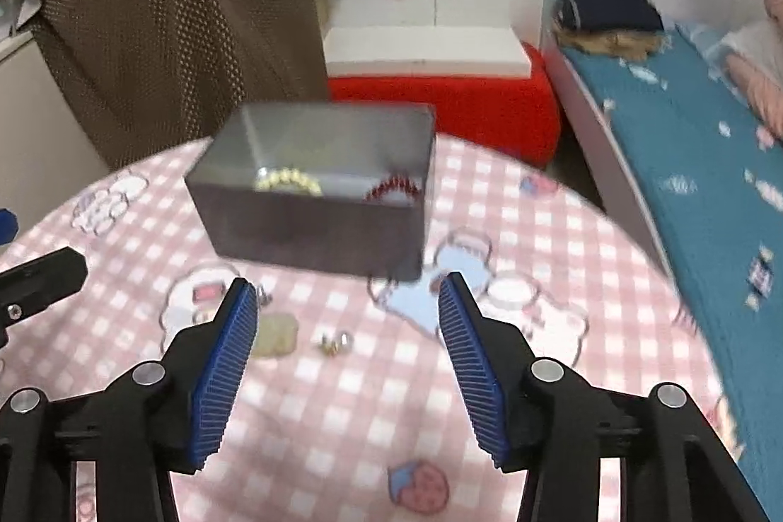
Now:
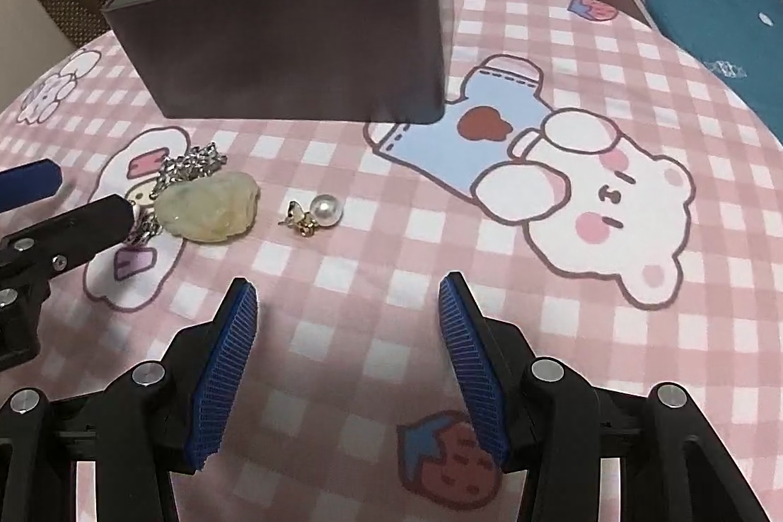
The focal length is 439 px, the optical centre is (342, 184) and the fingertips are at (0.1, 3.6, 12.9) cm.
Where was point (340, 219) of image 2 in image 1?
[353, 346]
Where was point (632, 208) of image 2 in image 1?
[540, 343]
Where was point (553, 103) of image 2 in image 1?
[495, 269]
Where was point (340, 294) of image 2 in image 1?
[353, 393]
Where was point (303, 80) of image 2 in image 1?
[328, 251]
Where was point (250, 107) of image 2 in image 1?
[286, 258]
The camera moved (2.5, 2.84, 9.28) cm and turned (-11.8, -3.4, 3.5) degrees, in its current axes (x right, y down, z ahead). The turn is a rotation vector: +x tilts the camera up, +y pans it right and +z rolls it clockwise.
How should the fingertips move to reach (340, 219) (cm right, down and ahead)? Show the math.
In image 1: (353, 346)
Lens distortion: small
Without the rotation = (353, 346) rotated by (11.8, 3.4, -3.5) degrees = (385, 248)
Shift in x = 385 − 340 = 45 px
Pixels from centre = 385 − 342 = 43 px
Depth = (focal length × move right − pixels from centre × move ahead) / shift = (439 × 2.5 − 43 × 9.28) / 45 = (1097.5 − 399.04) / 45 = 698.46 / 45 = 15.5 cm
Right of the camera = (x − centre x) × depth / focal length = (340 − 342) × 15.5 / 439 = -0.1 cm
Down from the camera = (y − centre y) × depth / focal length = (219 − 184) × 15.5 / 439 = 1.2 cm
From the fingertips = (right, down, depth) − fingertips = (-0.1, 1.2, 15.5) − (0.1, 3.6, 12.9) = (-0.2, -2.4, 2.6) cm
Between the fingers? no
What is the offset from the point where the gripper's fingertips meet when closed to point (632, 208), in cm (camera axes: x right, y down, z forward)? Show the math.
In image 1: (540, 343)
Lens distortion: too large to triangulate
Estimated depth ≈ 13.4 cm
Right of the camera ≈ 10.5 cm
Down from the camera ≈ 0.9 cm
From the fingertips = (right, down, depth) − fingertips = (10.5, 0.9, 13.4) − (0.1, 3.6, 12.9) = (10.4, -2.7, 0.5) cm
Between the fingers? no
